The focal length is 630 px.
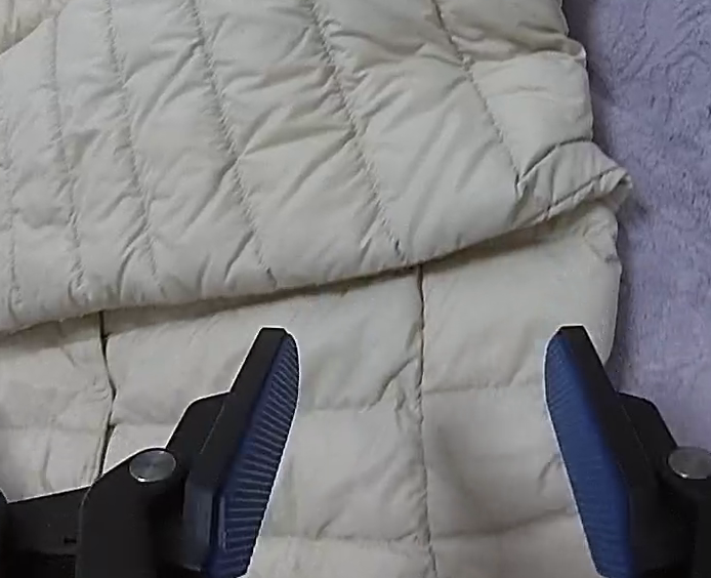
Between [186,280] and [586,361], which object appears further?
[186,280]

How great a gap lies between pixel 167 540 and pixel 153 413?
0.540 ft

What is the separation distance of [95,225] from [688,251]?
0.202m

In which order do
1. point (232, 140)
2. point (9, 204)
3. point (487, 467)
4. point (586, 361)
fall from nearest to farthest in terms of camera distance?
1. point (586, 361)
2. point (487, 467)
3. point (232, 140)
4. point (9, 204)

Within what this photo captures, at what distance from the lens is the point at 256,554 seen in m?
0.198

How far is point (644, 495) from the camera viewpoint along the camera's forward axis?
7.4 centimetres

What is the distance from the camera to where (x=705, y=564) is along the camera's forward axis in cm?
5.9

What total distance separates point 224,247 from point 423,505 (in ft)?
0.321

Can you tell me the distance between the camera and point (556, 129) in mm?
166

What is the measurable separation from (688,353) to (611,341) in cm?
2.8

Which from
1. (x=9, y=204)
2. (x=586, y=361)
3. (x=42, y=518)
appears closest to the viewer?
(x=42, y=518)

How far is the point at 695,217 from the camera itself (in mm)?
168

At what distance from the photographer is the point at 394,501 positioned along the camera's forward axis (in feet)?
0.568

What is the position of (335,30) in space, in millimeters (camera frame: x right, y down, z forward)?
(-7, -80, 184)

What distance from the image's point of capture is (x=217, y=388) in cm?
21.1

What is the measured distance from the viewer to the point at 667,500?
0.239 ft

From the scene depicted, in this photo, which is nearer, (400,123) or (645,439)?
(645,439)

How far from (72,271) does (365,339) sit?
123 millimetres

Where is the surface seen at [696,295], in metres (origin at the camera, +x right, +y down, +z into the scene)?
(0.099, 0.005, 0.166)

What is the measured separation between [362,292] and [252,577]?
107 mm

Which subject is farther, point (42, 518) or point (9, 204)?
point (9, 204)

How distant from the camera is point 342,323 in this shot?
18.8 cm

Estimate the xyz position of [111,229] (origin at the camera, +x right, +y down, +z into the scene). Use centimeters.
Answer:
(-8.9, -1.9, 21.6)
